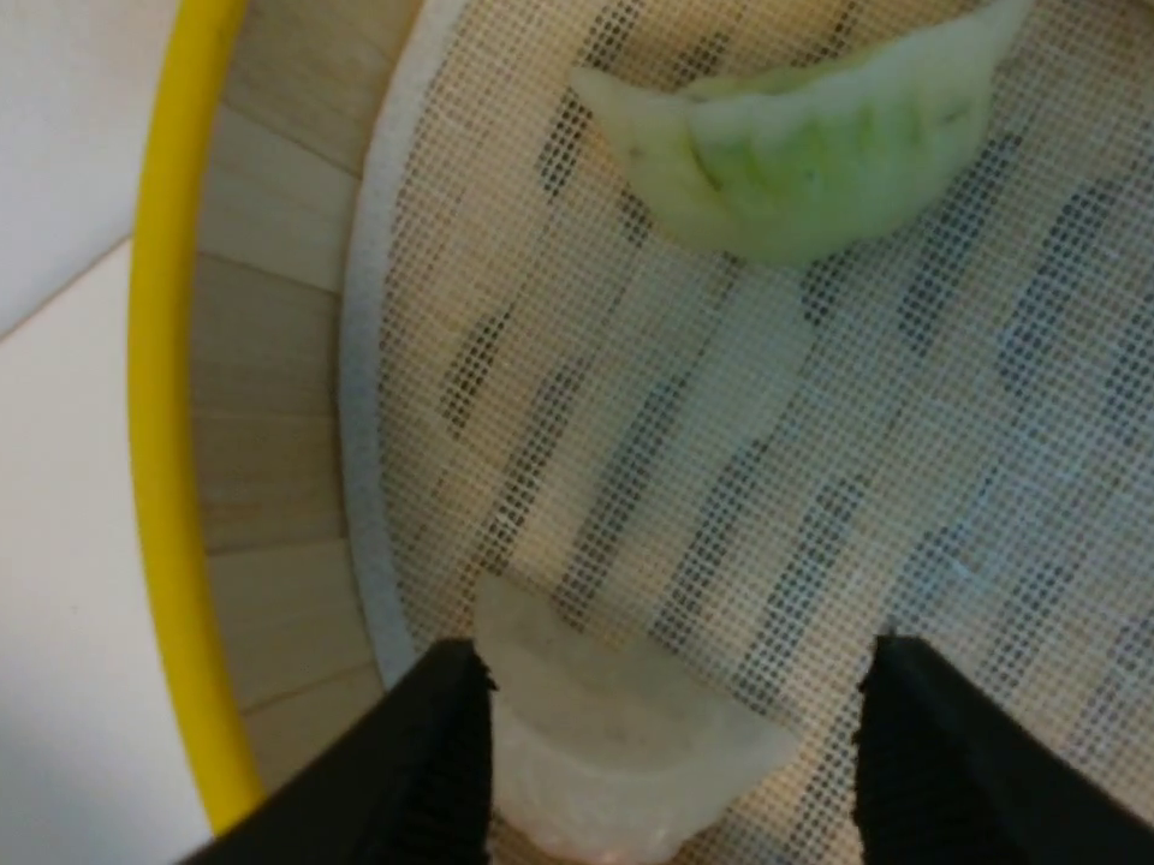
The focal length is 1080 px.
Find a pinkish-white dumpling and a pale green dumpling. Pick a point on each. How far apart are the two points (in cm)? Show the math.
Pinkish-white dumpling: pixel (611, 758), depth: about 13.8 cm
Pale green dumpling: pixel (803, 169), depth: about 12.8 cm
Gap across the image: about 7.6 cm
Depth gap = 13.8 - 12.8 = 1.0 cm
Straight-line distance = sqrt(gap across the image^2 + depth gap^2) = sqrt(7.6^2 + 1.0^2) = 7.7 cm
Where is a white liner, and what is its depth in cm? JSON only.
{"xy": [959, 481], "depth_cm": 14.1}
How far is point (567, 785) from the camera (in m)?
0.137
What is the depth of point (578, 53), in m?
0.151
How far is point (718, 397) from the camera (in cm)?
14.6
